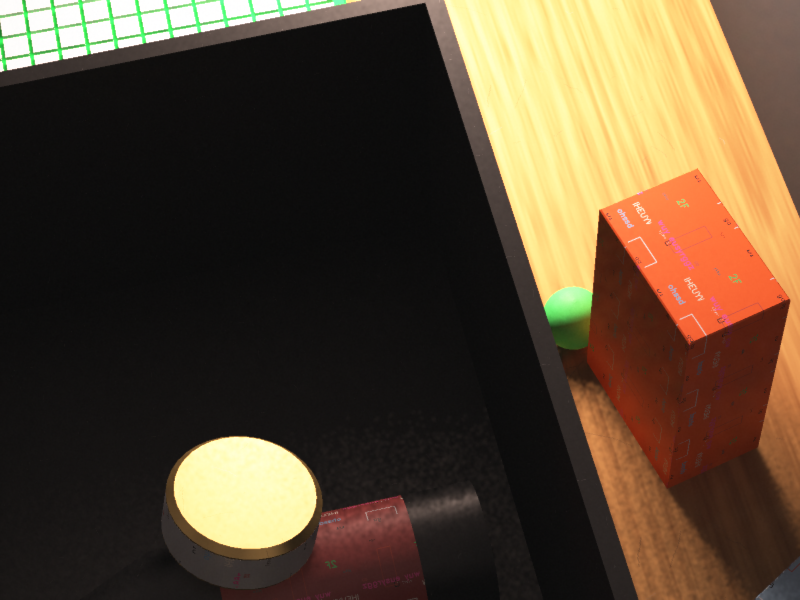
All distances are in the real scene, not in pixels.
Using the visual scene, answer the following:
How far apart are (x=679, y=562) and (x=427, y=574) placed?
0.167m

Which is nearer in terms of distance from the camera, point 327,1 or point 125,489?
point 125,489

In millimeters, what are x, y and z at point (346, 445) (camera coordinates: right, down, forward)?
(-32, 88, 1326)

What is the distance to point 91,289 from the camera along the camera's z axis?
4.544 feet

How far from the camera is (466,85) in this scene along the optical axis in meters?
1.198

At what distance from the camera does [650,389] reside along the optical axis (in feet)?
4.138

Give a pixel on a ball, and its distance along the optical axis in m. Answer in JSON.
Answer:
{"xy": [570, 317], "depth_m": 1.333}

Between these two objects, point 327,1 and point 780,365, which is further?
point 327,1

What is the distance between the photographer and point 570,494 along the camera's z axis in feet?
3.581

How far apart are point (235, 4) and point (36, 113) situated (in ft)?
0.984

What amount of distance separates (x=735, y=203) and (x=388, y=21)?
0.995 feet

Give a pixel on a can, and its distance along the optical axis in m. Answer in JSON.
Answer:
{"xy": [241, 513], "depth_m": 1.169}

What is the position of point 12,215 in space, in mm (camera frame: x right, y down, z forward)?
(-230, -50, 1304)

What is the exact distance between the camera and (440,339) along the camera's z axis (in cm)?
136.5

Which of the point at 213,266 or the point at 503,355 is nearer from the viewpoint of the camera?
the point at 503,355

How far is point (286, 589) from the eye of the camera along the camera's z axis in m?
1.195

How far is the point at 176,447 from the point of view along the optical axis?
52.31 inches

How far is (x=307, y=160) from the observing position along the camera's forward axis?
132.7 cm

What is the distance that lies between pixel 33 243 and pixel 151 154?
4.03 inches
